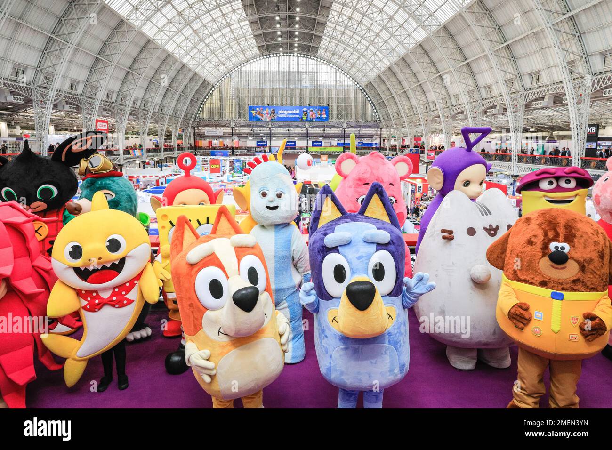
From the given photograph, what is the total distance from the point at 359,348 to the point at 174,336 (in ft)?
7.41

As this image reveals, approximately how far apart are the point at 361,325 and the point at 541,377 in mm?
1396

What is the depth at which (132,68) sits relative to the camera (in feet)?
68.4

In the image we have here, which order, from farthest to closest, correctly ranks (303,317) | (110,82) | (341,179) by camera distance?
(110,82) > (341,179) > (303,317)

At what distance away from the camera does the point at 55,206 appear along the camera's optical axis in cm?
352

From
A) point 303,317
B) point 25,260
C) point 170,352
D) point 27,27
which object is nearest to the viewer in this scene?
point 25,260

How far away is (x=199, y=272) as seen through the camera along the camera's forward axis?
2.11 m

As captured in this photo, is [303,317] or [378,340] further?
[303,317]

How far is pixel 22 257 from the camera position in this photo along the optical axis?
2586 millimetres

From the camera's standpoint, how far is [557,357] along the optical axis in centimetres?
225

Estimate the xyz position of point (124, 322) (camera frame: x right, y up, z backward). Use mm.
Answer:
(-1304, -697, -2740)

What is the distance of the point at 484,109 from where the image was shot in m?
19.3

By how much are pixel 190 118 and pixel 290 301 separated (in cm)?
3316

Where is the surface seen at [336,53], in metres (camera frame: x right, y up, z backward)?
(2.37, 13.18, -29.36)

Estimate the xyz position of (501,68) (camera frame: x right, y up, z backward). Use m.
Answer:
(8.37, 6.72, -16.41)

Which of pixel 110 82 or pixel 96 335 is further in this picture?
pixel 110 82

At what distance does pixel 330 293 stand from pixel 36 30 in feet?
56.1

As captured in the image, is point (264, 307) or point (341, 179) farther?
point (341, 179)

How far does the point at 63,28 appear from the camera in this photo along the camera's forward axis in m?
14.6

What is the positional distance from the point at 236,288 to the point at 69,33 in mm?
17057

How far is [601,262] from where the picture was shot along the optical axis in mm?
2252

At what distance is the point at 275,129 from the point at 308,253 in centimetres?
3229

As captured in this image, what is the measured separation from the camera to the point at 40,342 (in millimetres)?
2697
